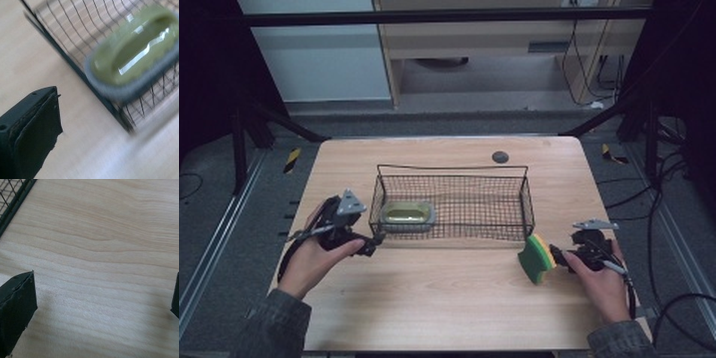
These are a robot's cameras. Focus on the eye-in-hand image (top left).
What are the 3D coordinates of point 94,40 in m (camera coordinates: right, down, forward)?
(0.008, -0.068, 0.270)

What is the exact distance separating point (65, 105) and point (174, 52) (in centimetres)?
14.3

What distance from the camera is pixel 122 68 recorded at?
0.199 metres

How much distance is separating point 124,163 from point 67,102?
9.8cm

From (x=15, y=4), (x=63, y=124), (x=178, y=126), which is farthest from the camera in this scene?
(x=15, y=4)

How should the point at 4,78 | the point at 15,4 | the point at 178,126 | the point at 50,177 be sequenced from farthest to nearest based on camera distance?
the point at 15,4 → the point at 4,78 → the point at 50,177 → the point at 178,126

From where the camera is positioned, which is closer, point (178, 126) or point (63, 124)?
point (178, 126)

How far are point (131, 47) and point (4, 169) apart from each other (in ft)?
0.535

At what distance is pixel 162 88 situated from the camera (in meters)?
0.212

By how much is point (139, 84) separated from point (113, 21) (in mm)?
121

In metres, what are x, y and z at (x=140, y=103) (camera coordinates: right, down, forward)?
(0.057, 0.016, 0.213)

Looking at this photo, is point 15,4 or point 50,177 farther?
point 15,4

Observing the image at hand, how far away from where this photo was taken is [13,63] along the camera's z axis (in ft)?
0.994

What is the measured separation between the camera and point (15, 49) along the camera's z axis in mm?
314

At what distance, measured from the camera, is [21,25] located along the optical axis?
33.5 cm

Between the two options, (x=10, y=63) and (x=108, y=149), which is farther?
(x=10, y=63)

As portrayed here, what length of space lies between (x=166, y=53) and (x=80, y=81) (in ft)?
0.364

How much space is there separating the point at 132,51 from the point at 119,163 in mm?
116

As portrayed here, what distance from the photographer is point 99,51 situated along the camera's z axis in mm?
206

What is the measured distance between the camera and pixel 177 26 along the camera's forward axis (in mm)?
207

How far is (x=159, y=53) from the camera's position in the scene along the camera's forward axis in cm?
20.0

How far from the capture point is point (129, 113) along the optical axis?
0.690ft

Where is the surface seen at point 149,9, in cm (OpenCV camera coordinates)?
(6.7, -9.1, 20.8)
